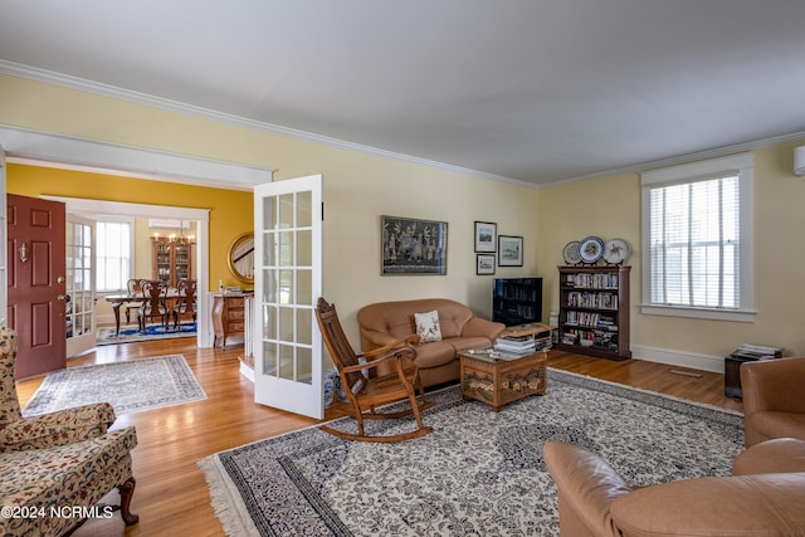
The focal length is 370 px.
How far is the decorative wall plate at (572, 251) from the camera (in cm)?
580.9
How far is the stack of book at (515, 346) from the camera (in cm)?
346.3
